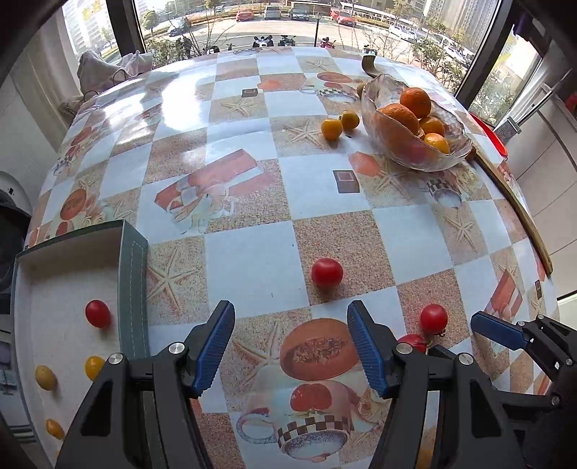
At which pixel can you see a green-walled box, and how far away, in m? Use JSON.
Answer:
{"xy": [133, 281], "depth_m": 0.122}

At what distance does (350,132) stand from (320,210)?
0.11 meters

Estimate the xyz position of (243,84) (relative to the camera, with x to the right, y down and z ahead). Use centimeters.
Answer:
(-6.5, -22.2, 23.9)

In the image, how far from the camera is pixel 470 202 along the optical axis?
7.33 inches

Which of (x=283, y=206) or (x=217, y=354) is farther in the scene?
(x=283, y=206)

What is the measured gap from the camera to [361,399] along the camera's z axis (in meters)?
0.12

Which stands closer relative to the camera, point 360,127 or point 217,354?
point 217,354

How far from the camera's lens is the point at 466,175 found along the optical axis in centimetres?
20.1

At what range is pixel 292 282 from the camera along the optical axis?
147mm

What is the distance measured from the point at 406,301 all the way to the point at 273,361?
10.3cm

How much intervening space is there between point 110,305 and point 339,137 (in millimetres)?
257

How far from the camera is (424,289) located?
0.488 ft

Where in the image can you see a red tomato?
(97, 313)

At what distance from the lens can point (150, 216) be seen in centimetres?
16.0

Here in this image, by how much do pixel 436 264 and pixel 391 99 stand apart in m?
0.20

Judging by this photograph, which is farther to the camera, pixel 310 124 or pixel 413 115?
pixel 310 124

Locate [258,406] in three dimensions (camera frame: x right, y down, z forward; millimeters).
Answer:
(-21, 102, 115)

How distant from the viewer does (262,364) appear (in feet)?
0.41

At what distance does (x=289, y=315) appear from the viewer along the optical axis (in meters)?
0.14
